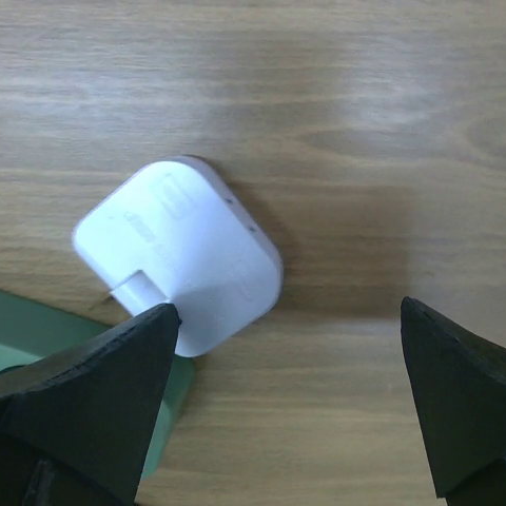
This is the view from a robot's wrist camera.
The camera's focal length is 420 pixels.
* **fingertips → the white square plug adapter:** 4.8 centimetres
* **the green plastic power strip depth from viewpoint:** 14.9 centimetres
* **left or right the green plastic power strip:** left
